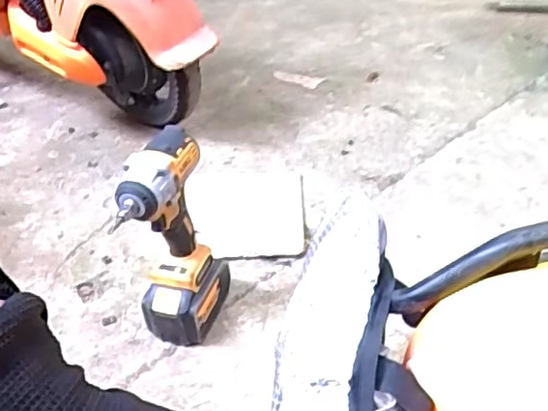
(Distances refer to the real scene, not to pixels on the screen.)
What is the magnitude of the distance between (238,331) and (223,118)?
610 millimetres

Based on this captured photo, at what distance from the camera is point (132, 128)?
1254 mm

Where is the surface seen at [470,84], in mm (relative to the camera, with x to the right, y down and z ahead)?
(425, -262, 1324)

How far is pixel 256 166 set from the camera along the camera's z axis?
1119 mm

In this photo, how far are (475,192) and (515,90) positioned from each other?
1.294ft

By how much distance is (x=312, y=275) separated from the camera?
49.2cm

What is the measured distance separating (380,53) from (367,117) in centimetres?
36.7

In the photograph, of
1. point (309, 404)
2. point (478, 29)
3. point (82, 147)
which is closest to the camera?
point (309, 404)

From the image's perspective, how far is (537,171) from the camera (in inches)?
41.29

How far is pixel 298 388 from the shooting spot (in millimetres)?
413

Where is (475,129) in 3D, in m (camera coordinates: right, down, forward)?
(0.389, -0.148, 1.183)

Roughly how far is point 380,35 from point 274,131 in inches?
23.86

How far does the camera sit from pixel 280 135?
1.17 meters

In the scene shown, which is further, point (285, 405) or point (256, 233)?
point (256, 233)

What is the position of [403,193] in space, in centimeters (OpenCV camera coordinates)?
(21.6, -1.9, 101.9)

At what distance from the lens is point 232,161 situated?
44.45 inches

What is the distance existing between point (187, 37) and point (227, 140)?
9.21 inches

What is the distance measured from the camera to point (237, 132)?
1.18 m

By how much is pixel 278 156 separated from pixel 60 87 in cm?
66.2

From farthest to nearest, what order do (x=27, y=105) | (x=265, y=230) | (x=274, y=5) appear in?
(x=274, y=5) → (x=27, y=105) → (x=265, y=230)

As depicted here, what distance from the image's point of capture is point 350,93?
52.07 inches

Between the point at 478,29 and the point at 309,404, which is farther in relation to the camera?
the point at 478,29
